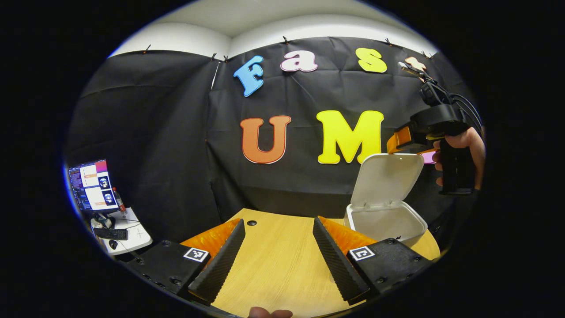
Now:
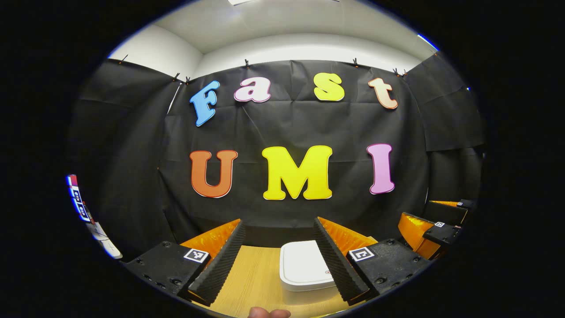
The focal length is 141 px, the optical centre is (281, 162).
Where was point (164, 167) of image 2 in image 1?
[211, 137]
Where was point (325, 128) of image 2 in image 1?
[374, 95]
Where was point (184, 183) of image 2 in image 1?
[234, 152]
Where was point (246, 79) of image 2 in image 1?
[288, 52]
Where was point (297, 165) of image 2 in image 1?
[352, 128]
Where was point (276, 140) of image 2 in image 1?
[330, 104]
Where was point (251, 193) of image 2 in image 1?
[306, 157]
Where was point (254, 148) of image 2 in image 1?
[307, 112]
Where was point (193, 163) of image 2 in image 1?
[244, 130]
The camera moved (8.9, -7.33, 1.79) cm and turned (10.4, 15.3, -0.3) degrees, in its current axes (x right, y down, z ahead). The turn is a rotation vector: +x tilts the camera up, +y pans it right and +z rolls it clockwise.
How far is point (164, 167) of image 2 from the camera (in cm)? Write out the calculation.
In image 1: (211, 137)
Lens distortion: too large to triangulate
Estimated depth ≈ 63.2 cm
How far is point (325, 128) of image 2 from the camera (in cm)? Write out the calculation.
In image 1: (374, 95)
Lens distortion: too large to triangulate
Estimated depth ≈ 70.6 cm
